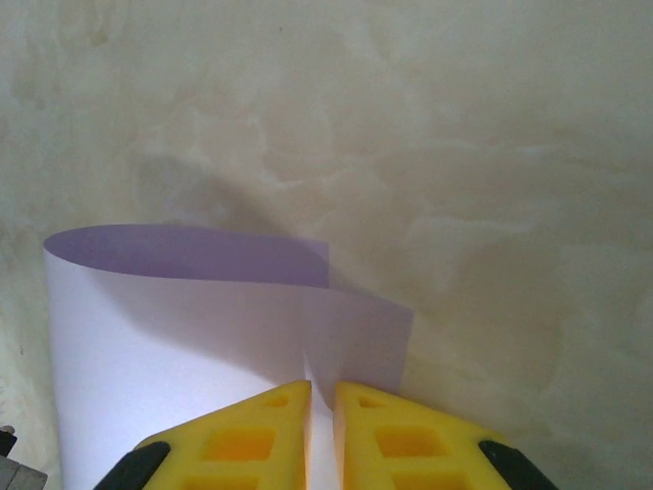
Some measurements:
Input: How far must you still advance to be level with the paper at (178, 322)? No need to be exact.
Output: Around 2 cm to go.
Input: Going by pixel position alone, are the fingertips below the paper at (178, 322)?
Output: Yes.
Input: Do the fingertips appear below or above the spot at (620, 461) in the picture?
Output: The fingertips appear above the spot at (620, 461) in the picture.
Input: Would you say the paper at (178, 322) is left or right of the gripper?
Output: It's left for the paper at (178, 322).
